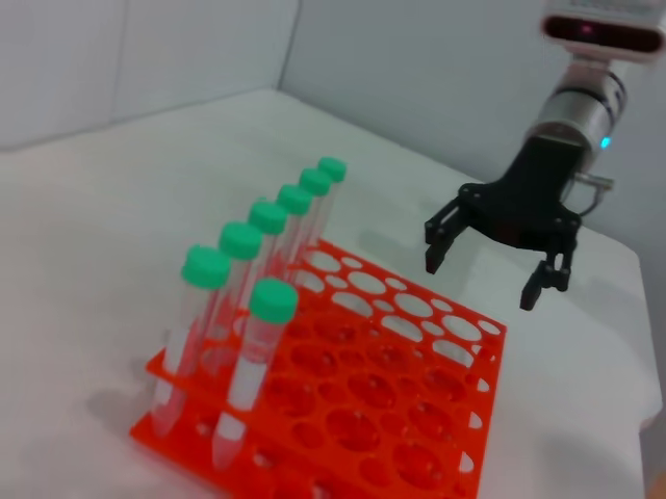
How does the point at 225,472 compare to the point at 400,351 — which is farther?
the point at 400,351

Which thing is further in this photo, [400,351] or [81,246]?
[81,246]

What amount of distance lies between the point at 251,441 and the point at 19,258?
8.51 inches

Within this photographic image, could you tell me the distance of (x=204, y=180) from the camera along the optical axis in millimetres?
627

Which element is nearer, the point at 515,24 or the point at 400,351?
the point at 400,351

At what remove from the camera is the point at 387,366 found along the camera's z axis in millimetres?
375

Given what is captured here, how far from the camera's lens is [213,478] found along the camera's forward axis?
32.3 cm

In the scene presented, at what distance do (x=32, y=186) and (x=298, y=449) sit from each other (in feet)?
1.139

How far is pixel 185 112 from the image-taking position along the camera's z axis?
2.513ft

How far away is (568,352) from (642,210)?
0.389 metres

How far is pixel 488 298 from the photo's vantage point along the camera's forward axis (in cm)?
61.0

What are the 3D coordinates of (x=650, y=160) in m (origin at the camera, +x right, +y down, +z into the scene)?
(0.425, -0.120, 0.839)

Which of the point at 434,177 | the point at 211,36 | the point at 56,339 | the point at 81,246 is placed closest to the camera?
the point at 56,339

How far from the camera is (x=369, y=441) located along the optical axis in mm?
319

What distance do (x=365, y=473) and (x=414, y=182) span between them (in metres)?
0.562

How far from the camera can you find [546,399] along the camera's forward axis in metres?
0.498

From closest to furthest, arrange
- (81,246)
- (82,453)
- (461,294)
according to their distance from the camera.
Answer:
(82,453), (81,246), (461,294)

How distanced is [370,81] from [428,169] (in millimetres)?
169

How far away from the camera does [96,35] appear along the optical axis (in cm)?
58.4

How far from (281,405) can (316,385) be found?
0.024 meters

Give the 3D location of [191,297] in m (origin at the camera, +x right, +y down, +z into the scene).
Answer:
(-0.061, 0.021, 0.288)

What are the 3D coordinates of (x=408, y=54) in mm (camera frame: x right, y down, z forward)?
(117, -282, 905)

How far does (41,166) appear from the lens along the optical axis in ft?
1.793
